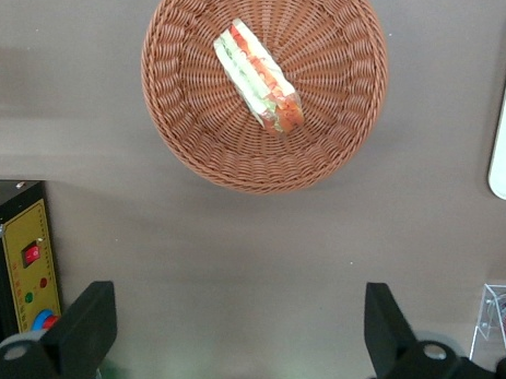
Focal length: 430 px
If the gripper moves 20 in in the direction it points, is it still short of the reddish-brown wicker basket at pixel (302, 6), or not?
Answer:
No
What left-right shift would put the TCP in line with the reddish-brown wicker basket (inches)?
Answer:
1.9 in to the right
